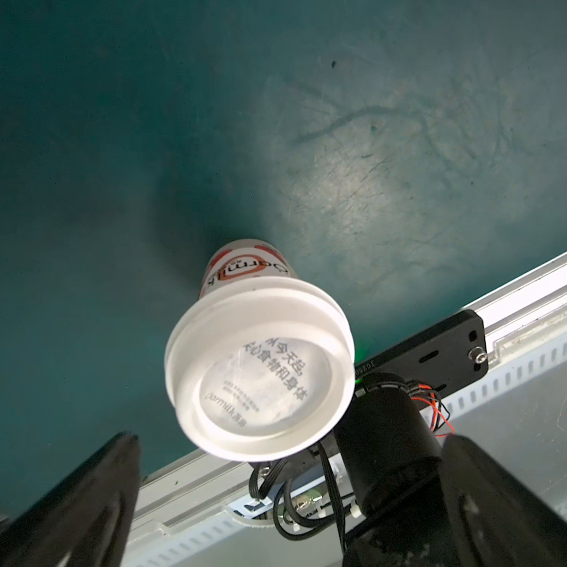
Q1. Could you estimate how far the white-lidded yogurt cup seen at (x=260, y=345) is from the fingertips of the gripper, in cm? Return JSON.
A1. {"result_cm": 3.2}

